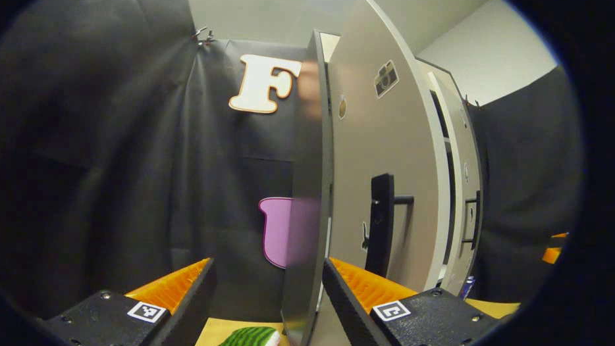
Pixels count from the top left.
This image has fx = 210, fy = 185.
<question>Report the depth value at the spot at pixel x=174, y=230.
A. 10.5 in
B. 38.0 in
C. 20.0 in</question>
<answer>C</answer>
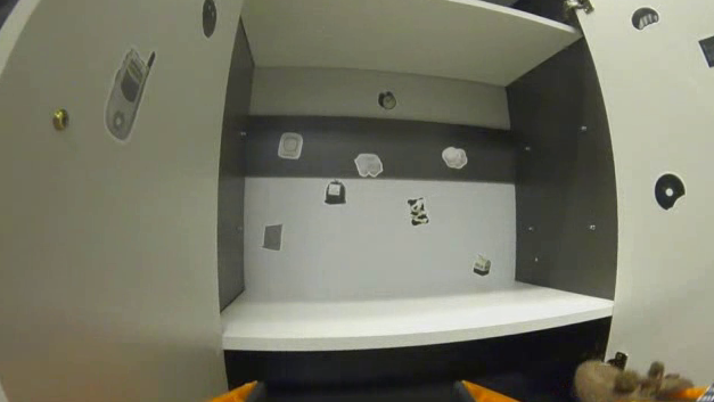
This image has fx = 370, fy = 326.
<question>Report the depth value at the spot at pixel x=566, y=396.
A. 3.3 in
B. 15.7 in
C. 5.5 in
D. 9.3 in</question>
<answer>B</answer>
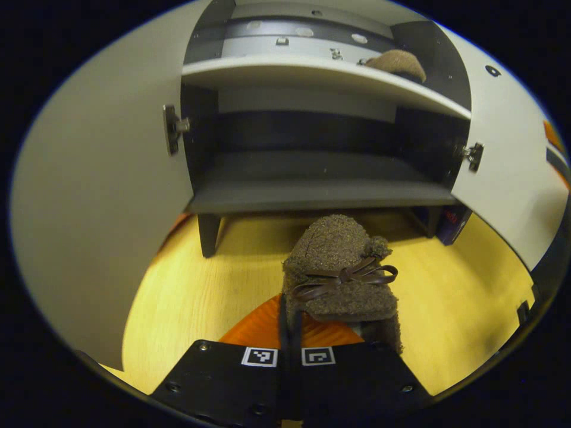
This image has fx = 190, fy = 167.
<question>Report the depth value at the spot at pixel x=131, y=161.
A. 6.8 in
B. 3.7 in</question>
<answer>B</answer>
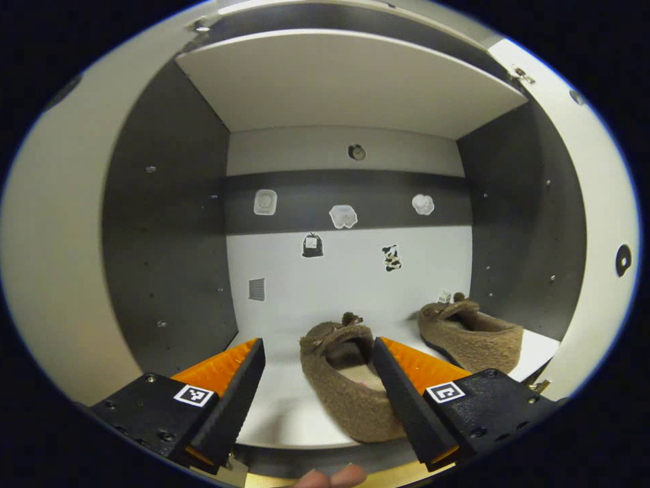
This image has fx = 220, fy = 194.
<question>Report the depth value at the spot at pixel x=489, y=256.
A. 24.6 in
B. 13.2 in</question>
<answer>B</answer>
